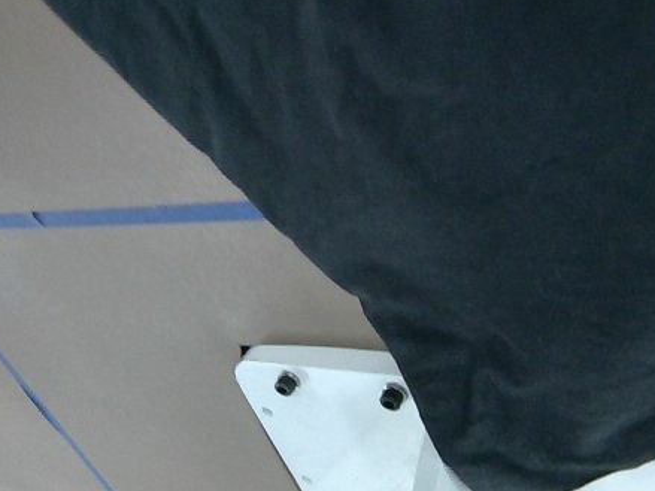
How far off is the surface at (281, 272) from whoever took this picture? Measure in centimeters. Reply in plain English. About 34.4 cm from the camera.
What's the distance from my viewpoint to the surface at (290, 342)? Measure in centimeters. Reply in plain English. Its depth is about 37.4 cm.
Distance of the surface at (105, 294) from the lens? Measure in centimeters. Reply in plain English. That's 43.4 cm.
In this picture, how far from the camera is the surface at (88, 127)? Measure in centimeters. Reply in plain English. The surface at (88, 127) sits about 35.0 cm away.
Find the distance between the surface at (157, 461) and the camera. Measure in centimeters. Reply in plain English. About 54.4 cm from the camera.
What's the camera's distance to the surface at (35, 441)? Measure in centimeters. Reply in plain English. 63.4 cm from the camera.
